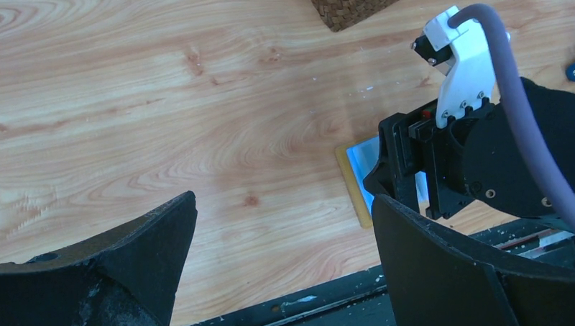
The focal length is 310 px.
Question: which one is more distant the spot at pixel (525, 11) or the spot at pixel (155, 29)
Answer: the spot at pixel (525, 11)

Question: Of the spot at pixel (121, 314) and the spot at pixel (169, 80), is the latter farther from the camera?
Answer: yep

Question: Work out how far the spot at pixel (332, 222) is from the camera's viewpoint. Answer in cm.
Answer: approximately 36.7 cm

Question: camera to the spot at pixel (268, 252) distance pls
Answer in cm.
Answer: approximately 35.5 cm

Question: Depth of the spot at pixel (458, 41) from the viewer? Answer in cm.
Answer: approximately 20.4 cm

